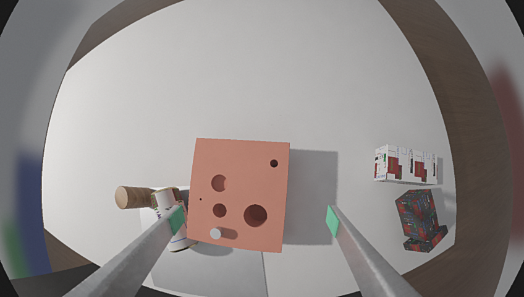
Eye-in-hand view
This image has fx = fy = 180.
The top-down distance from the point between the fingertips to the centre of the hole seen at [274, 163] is 5.7cm.
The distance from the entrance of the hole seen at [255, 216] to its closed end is 5.7cm.
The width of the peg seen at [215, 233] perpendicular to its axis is 1.8cm.
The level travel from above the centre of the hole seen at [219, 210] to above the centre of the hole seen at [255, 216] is 5.8cm.
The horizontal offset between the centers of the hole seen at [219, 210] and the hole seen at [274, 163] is 11.5cm.
